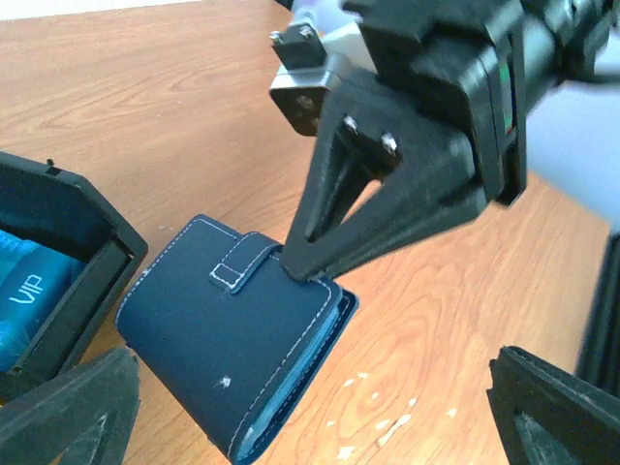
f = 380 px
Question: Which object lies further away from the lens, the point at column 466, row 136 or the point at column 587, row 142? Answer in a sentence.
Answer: Of the two, the point at column 466, row 136 and the point at column 587, row 142, the farther is the point at column 587, row 142.

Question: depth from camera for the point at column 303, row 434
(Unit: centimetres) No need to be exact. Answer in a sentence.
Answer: The point at column 303, row 434 is at a depth of 25 centimeters.

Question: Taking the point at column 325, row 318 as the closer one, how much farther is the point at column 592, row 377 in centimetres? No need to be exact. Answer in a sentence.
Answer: Compared with the point at column 325, row 318, the point at column 592, row 377 is farther from the lens by 20 centimeters.

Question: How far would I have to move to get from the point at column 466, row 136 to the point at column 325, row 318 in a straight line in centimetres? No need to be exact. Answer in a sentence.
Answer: The vector from the point at column 466, row 136 to the point at column 325, row 318 has a length of 8 centimeters.

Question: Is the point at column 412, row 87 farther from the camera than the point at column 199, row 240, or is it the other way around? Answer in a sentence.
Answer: From the camera's viewpoint, the farther of the point at column 412, row 87 and the point at column 199, row 240 is the point at column 199, row 240.

